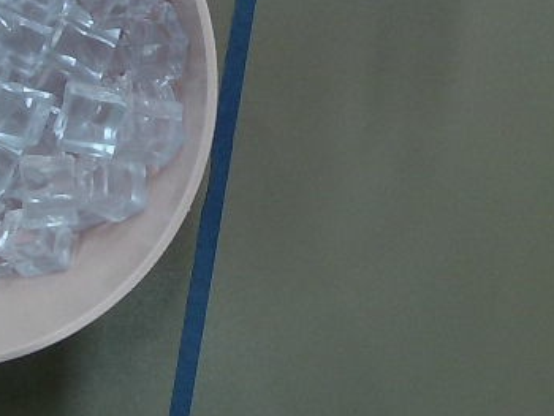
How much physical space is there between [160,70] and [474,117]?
0.157 m

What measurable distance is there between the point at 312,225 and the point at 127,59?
4.94 inches

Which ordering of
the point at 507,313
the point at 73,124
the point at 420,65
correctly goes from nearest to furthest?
the point at 73,124 → the point at 420,65 → the point at 507,313

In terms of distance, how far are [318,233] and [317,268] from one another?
0.017 m

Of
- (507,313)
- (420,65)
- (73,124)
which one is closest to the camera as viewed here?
(73,124)

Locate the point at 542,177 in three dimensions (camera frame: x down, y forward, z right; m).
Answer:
(-0.015, 0.366, 0.127)

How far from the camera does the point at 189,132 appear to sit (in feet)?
0.925

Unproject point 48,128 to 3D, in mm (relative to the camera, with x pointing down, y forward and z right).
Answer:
(-32, 287, -92)

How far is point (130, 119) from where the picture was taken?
0.938 feet

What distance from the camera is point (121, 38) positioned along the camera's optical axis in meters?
0.285

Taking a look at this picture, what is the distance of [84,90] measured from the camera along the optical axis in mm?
284

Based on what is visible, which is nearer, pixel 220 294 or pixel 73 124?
pixel 73 124

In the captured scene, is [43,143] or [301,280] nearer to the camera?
[43,143]

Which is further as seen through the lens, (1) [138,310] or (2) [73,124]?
(1) [138,310]

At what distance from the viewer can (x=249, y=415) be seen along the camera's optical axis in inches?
14.62

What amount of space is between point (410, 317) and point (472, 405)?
0.180 ft

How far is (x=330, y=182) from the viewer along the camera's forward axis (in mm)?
357

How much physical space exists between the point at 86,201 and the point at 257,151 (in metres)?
0.091

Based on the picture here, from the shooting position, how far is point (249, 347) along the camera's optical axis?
36.6 cm

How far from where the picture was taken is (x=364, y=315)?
36.9 centimetres

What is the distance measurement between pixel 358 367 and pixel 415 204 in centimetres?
8.5

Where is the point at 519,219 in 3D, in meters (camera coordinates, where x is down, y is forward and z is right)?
(0.005, 0.368, 0.117)

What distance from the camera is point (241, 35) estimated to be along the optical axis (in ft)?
1.119
